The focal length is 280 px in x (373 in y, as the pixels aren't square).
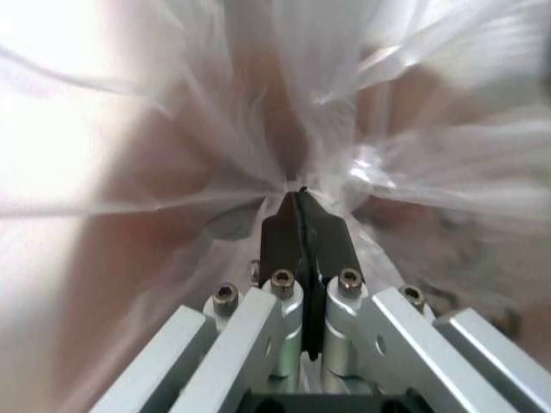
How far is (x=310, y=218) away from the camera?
91 mm

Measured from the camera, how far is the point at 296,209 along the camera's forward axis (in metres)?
0.094

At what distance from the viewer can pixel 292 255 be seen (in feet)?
0.271

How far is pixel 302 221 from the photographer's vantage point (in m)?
0.090
